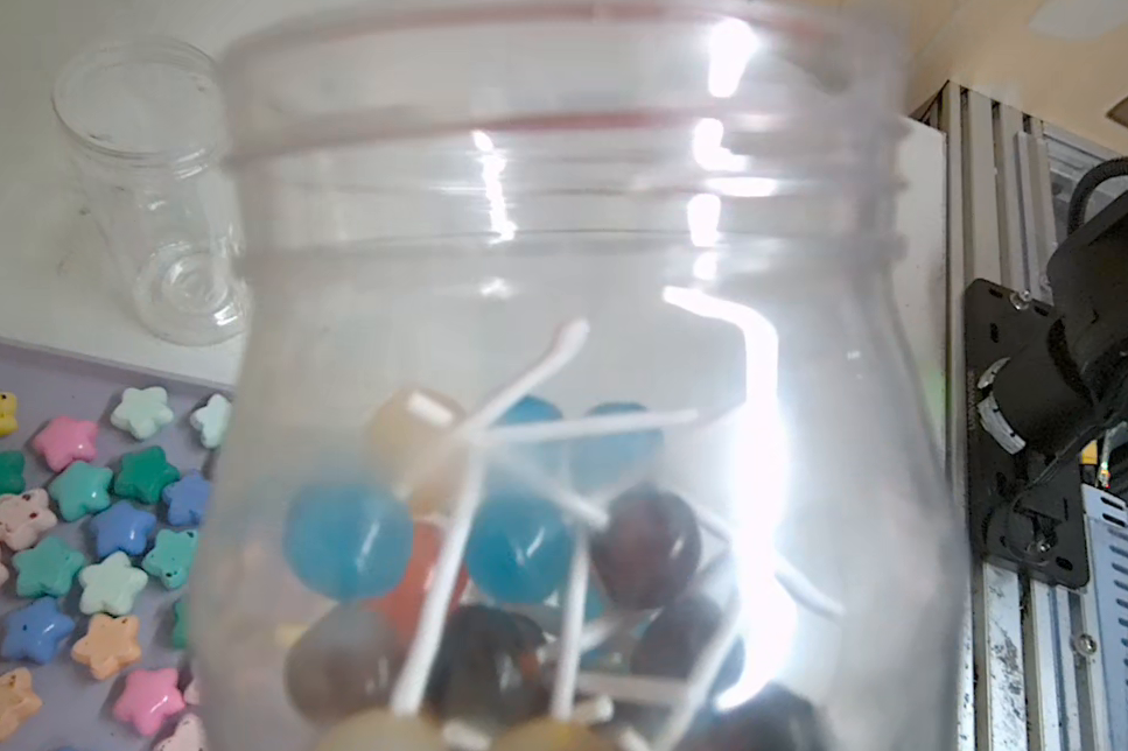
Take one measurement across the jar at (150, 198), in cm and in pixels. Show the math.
Actual size ≈ 12.8 cm
Edges: (127, 40), (172, 341)
Size in pixels = √((172 - 127)² + (341 - 40)²) = 304 px
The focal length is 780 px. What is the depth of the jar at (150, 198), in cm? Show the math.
Distance from the camera = focal length · actual size / size in pixels = 780 · 12.8 / 304 = 32.8 cm
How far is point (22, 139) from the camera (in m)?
0.41
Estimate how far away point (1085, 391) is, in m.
0.42
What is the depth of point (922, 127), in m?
0.62
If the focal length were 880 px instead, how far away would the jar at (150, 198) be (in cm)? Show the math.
Distance from the camera = focal length · actual size / size in pixels = 880 · 12.8 / 304 = 37.1 cm
